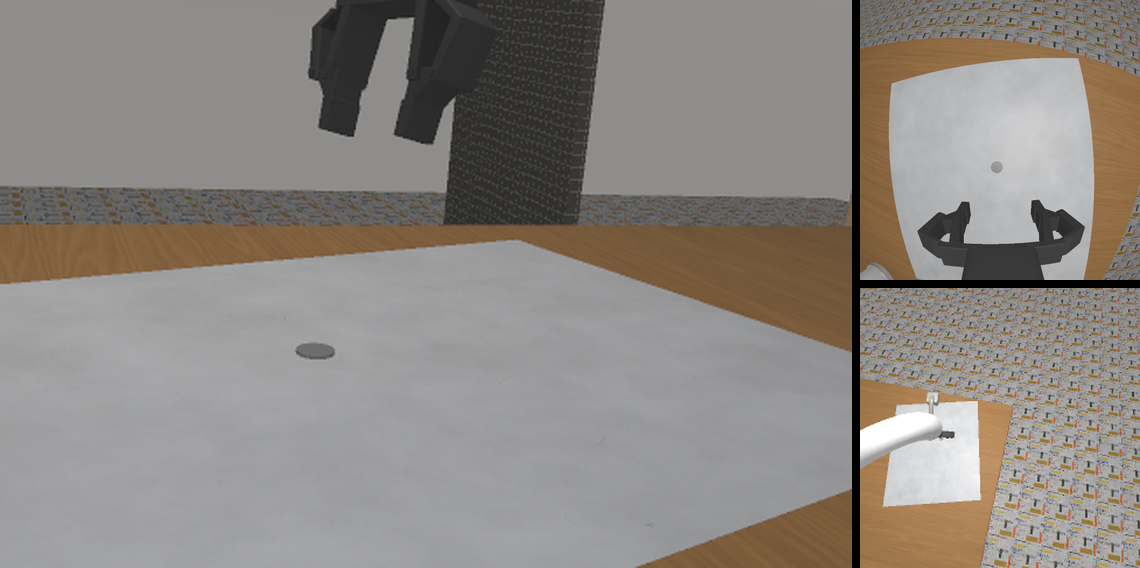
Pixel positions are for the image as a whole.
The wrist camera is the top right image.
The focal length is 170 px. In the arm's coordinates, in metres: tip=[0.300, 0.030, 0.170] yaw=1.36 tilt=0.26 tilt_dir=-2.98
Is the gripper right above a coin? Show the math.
Coin: pixel (996, 167)
Going straight down, the gripper lands at: (1006, 186)
Offset right in the picture ≈ -0.014 m
Offset up in the picture ≈ 0.032 m
Picture right, in the arm's axes = (cos(yaw), sin(yaw)) = (cos(1.36), sin(1.36)) = (0.209, 0.978)
Picture up, in the arm's axes = (-sin(yaw), cos(yaw)) = (-0.978, 0.209)
Move = offset right × picture right + offset up × picture up = -0.014 × (0.209, 0.978) + 0.032 × (-0.978, 0.209) = (-0.034, -0.007) m
Goal = tip + move = (0.300, 0.030) + (-0.034, -0.007) = (0.266, 0.023) m
Distance to move = √((-0.034)² + (-0.007)²) = 0.035 m
Lined up (within 0.02 m)? 0.035 ≥ 0.02, so no
